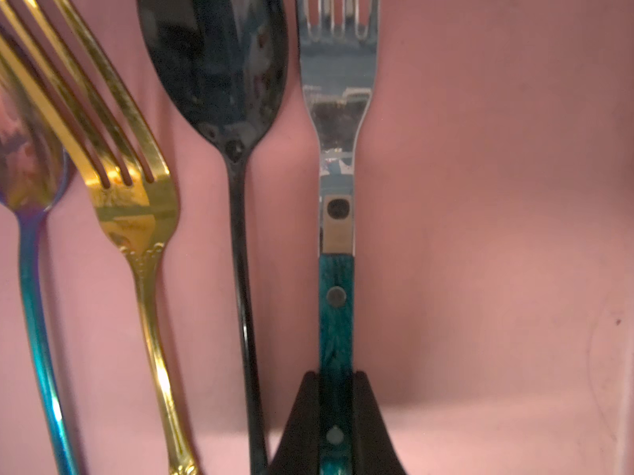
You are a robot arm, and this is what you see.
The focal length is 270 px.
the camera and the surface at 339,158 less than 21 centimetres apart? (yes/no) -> Yes
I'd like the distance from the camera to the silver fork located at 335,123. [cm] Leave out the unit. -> 8.3
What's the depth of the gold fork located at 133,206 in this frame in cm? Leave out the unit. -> 9.0
